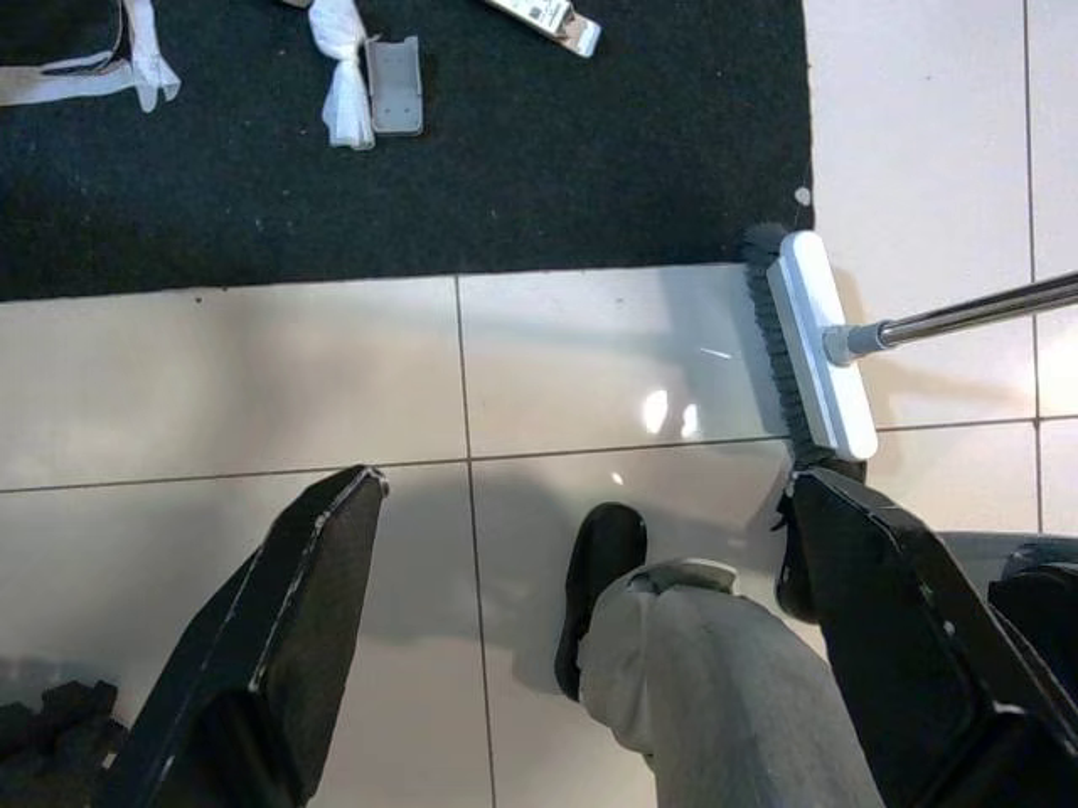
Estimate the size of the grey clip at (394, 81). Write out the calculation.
True size ≈ 8.1 cm
Edges: (391, 42), (398, 133)
Size in pixels = √((398 − 391)² + (133 − 42)²) = 91 px
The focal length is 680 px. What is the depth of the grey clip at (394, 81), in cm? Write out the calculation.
Depth = focal length × true size ÷ size in pixels = 680 × 8.1 ÷ 91 = 60.5 cm
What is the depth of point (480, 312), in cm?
66.8
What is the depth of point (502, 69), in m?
0.647
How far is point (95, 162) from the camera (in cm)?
63.6
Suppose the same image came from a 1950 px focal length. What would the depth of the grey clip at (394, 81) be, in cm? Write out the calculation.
Depth = focal length × true size ÷ size in pixels = 1950 × 8.1 ÷ 91 = 173.6 cm
